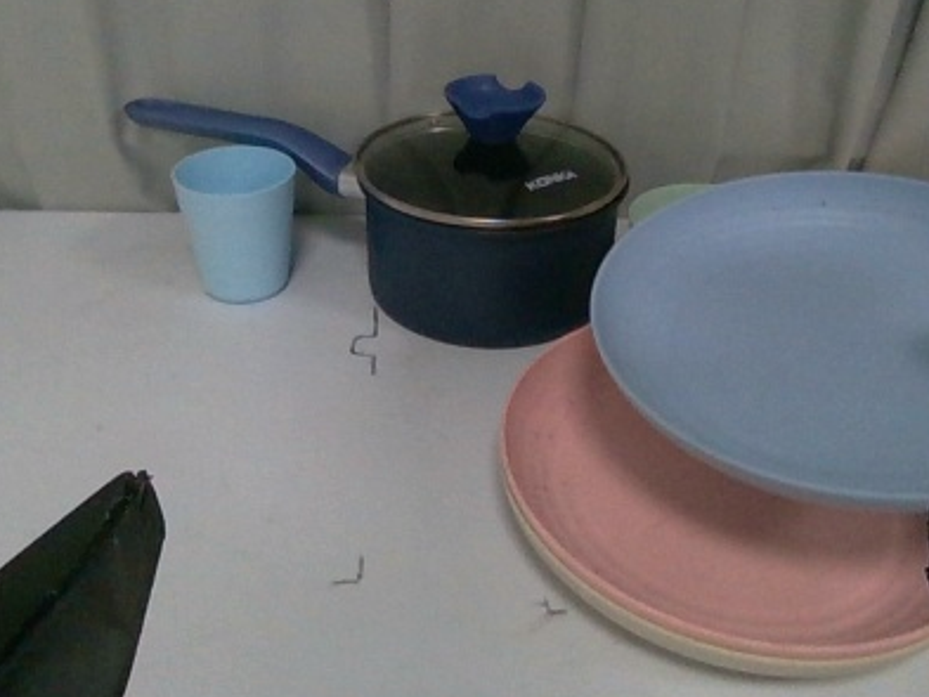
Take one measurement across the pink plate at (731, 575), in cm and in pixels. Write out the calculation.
Physical span ≈ 19.2 cm
Opposite edges: (505, 421), (914, 650)
Span in pixels = √((914 − 505)² + (650 − 421)²) = 469 px
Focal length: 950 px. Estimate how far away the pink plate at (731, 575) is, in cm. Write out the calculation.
Distance from the camera = focal length × physical span ÷ span in pixels = 950 × 19.2 ÷ 469 = 38.9 cm
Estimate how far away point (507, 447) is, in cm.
43.7
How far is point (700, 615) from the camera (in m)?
0.388
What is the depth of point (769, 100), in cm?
66.1
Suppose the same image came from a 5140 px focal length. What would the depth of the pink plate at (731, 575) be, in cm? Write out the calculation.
Distance from the camera = focal length × physical span ÷ span in pixels = 5140 × 19.2 ÷ 469 = 210.4 cm
